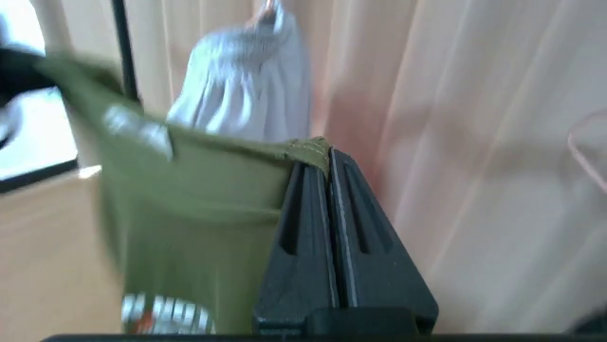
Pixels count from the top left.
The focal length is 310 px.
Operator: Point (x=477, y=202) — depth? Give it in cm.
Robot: Close to 50.4 cm.
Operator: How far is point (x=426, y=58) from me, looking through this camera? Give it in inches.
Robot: 17.5 in from the camera.
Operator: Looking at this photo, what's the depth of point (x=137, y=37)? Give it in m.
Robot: Somewhere near 0.692 m.
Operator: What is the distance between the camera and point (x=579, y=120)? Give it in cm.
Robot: Roughly 39.0 cm.
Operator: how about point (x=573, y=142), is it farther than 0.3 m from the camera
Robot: yes
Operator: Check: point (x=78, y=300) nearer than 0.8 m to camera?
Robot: no
